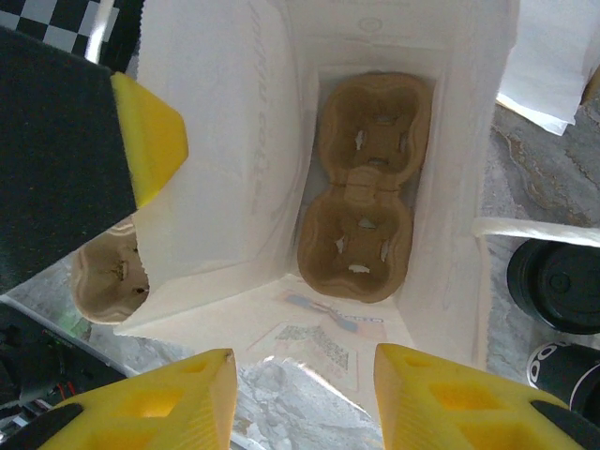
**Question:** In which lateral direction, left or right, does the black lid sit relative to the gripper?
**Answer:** Right.

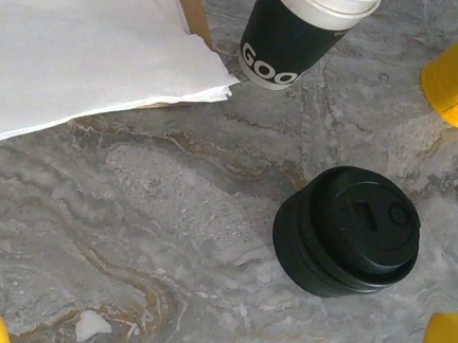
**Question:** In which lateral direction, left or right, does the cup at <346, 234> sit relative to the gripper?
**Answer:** Right.

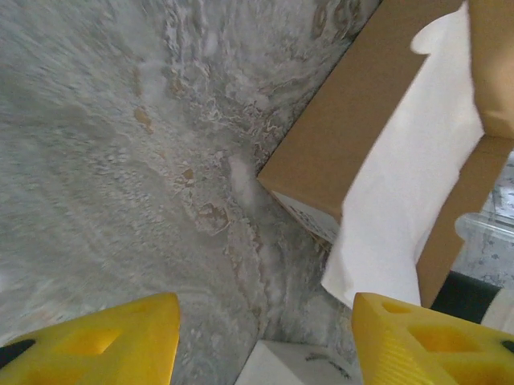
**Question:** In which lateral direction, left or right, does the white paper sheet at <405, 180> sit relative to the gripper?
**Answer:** Right.

